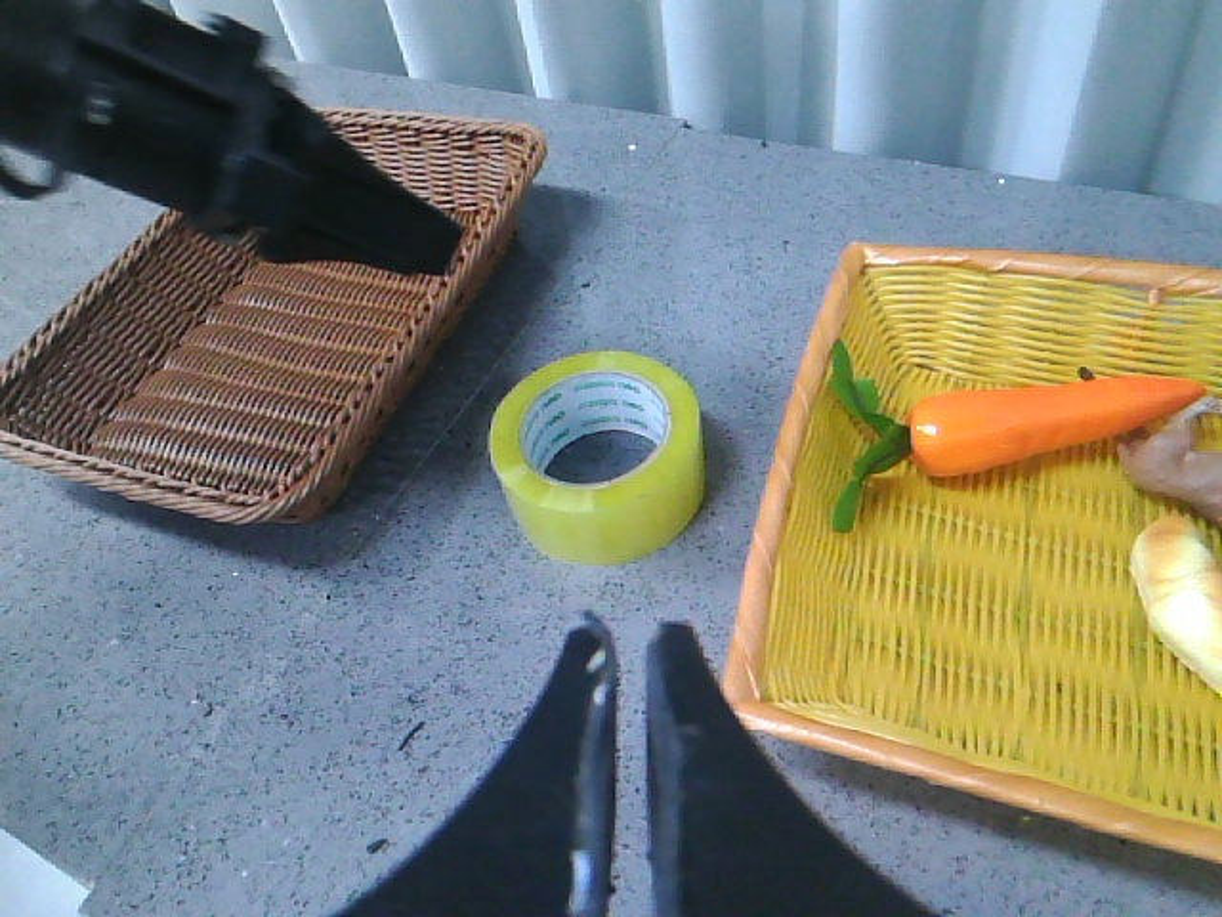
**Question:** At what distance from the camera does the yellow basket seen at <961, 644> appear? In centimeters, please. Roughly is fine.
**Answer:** 42 centimeters.

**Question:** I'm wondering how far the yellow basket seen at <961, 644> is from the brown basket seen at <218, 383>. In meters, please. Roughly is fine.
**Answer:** 0.46 meters.

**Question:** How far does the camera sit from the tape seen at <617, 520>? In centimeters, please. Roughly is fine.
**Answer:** 46 centimeters.

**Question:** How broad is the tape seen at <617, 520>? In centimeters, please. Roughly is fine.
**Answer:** 11 centimeters.

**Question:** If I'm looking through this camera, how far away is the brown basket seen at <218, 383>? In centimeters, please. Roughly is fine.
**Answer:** 59 centimeters.

